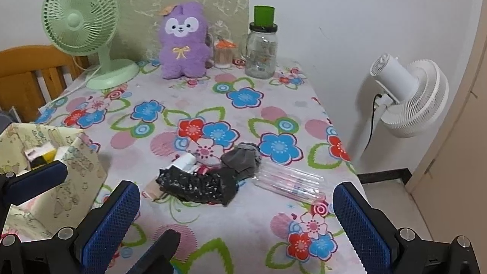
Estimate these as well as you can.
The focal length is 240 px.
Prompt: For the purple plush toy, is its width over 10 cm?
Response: Yes

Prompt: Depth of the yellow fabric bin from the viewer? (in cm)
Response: 26.4 cm from the camera.

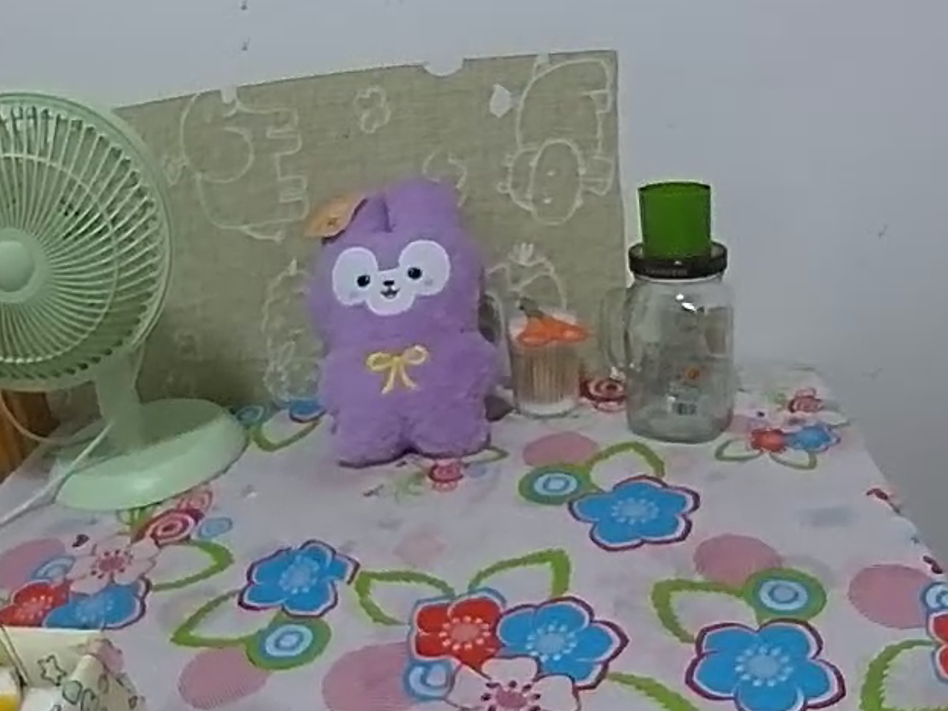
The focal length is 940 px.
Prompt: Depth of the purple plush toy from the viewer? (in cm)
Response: 69.1 cm from the camera.

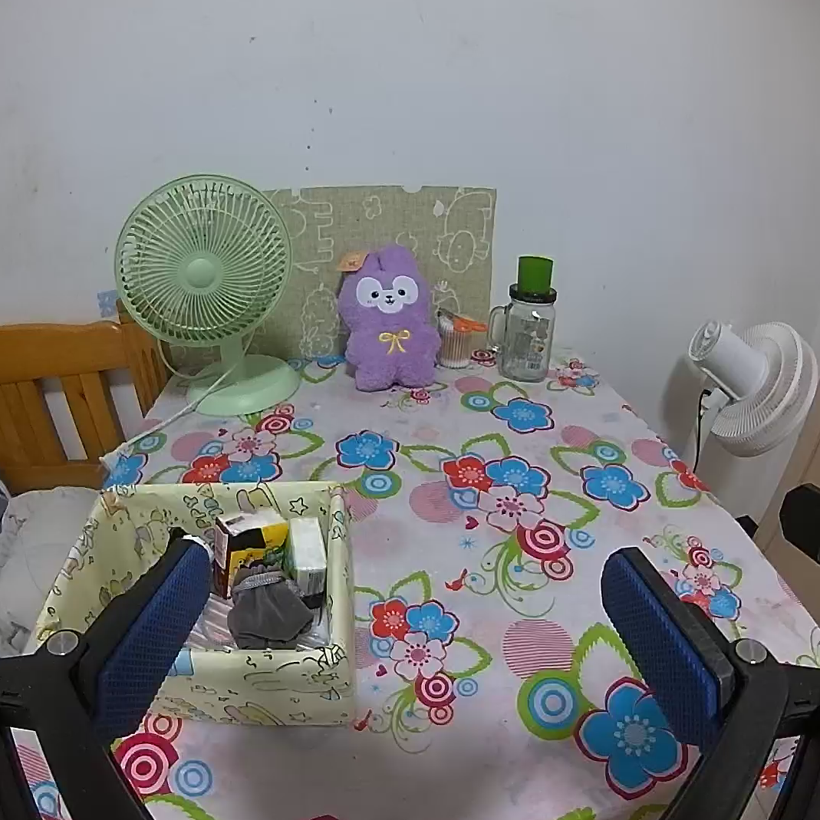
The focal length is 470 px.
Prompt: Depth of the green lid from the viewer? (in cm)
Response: 65.5 cm from the camera.

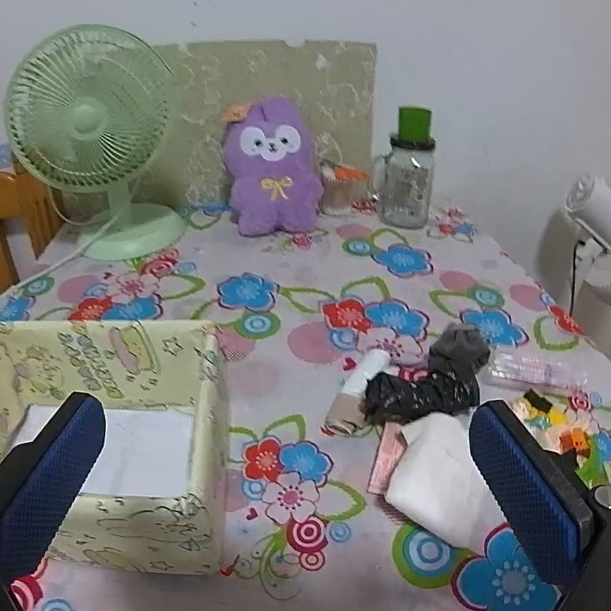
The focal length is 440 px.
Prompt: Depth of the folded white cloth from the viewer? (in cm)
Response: 26.4 cm from the camera.

